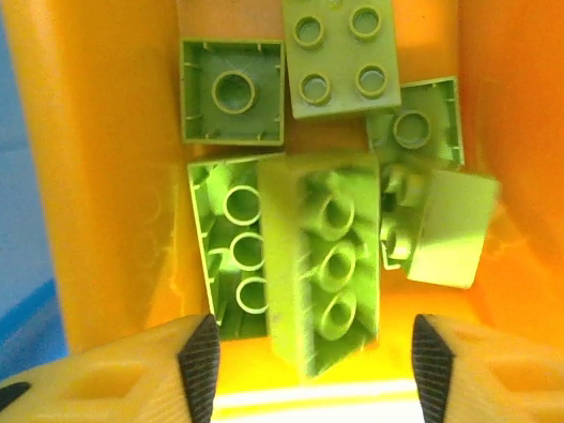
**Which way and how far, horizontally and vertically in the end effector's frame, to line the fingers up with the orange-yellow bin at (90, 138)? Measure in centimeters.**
4.5 centimeters to the left, 4.3 centimeters up.

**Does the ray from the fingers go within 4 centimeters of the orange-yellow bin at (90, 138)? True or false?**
False.

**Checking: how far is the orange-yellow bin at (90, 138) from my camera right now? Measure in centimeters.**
8.3 centimeters.

